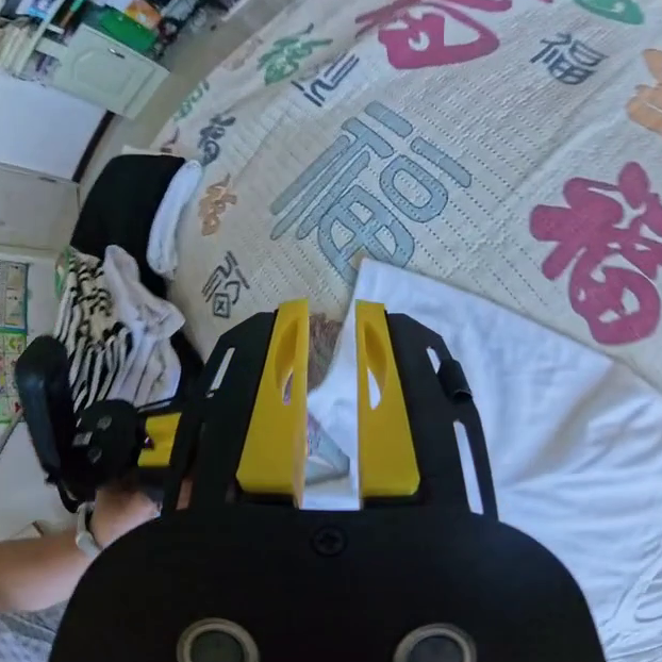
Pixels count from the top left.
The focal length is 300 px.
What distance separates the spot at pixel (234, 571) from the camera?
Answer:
4.2 centimeters.
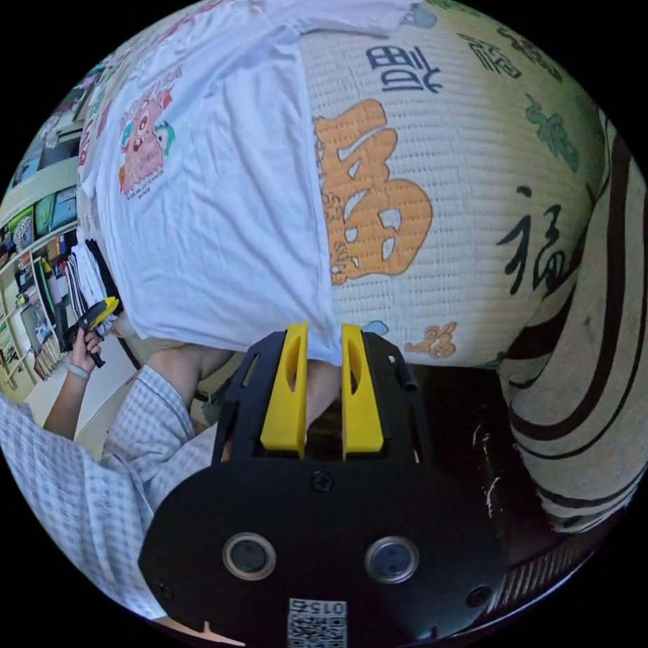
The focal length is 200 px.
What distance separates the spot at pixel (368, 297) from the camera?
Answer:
20.7 centimeters.
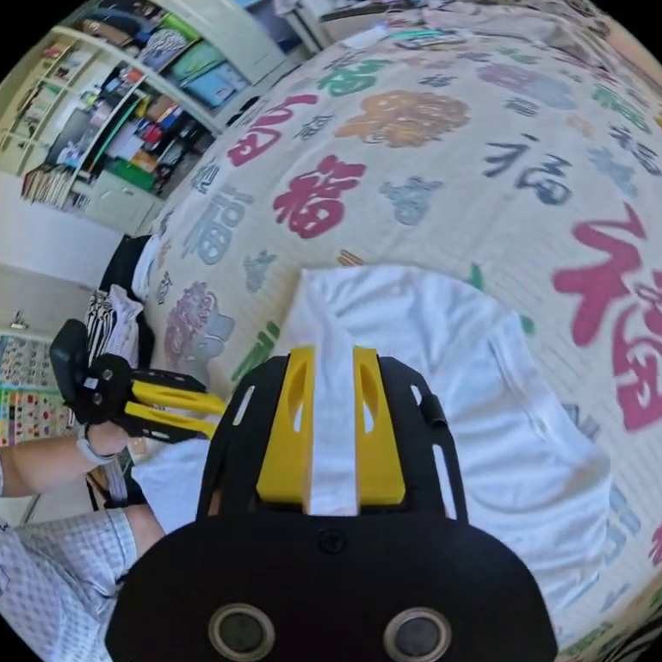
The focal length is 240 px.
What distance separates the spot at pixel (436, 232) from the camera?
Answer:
22.7 centimeters.
